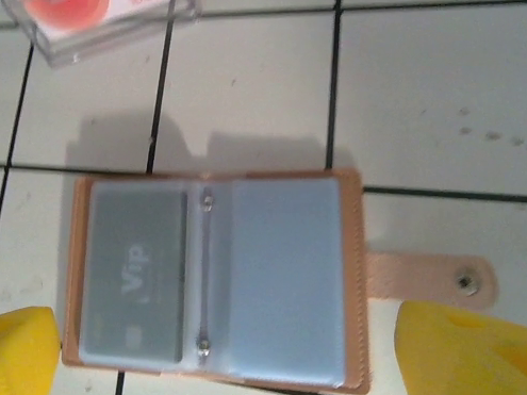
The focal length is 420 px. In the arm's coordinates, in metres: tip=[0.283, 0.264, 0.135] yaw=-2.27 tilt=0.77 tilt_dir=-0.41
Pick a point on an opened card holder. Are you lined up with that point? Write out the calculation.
Opened card holder: at (284, 275)
Going straight down, the gripper lands at: (288, 305)
Error right in the image ≈ -0.002 m
Error up in the image ≈ 0.014 m
Image right, in the arm's axes = (cos(yaw), sin(yaw)) = (cos(-2.27), sin(-2.27)) = (-0.644, -0.765)
Image up, in the arm's axes = (-sin(yaw), cos(yaw)) = (0.765, -0.644)
Move = error right × image right + error up × image up = -0.002 × (-0.644, -0.765) + 0.014 × (0.765, -0.644) = (0.012, -0.007) m
Target = tip + move = (0.283, 0.264) + (0.012, -0.007) = (0.295, 0.257) m
Distance to move = √(0.012² + (-0.007)²) = 0.014 m
Lined up (within 0.02 m)? 0.014 < 0.02, so yes
